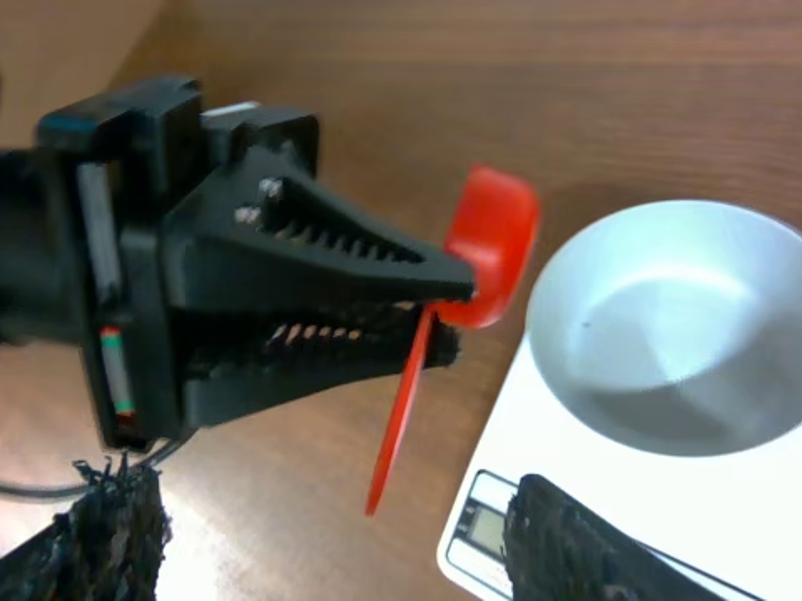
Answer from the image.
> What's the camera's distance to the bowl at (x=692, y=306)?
about 26.8 centimetres
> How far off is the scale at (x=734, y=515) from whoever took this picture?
about 24.2 centimetres
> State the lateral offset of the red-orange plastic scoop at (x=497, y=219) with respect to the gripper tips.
right by 4.7 centimetres
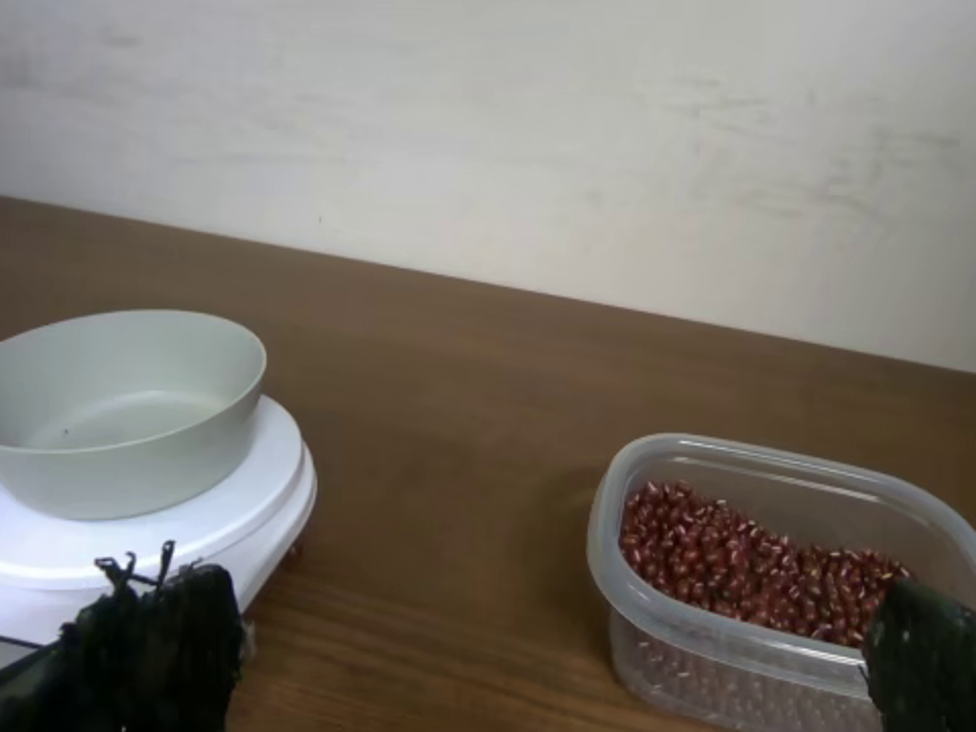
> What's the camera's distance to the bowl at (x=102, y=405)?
about 33.0 centimetres
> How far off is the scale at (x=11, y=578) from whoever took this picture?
about 25.1 centimetres
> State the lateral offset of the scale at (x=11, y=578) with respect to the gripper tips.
left by 21.3 centimetres
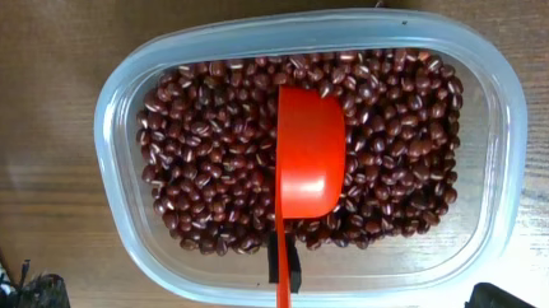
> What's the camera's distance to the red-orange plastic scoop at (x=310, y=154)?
about 16.5 centimetres
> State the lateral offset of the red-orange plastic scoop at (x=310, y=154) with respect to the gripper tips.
right by 1.5 centimetres
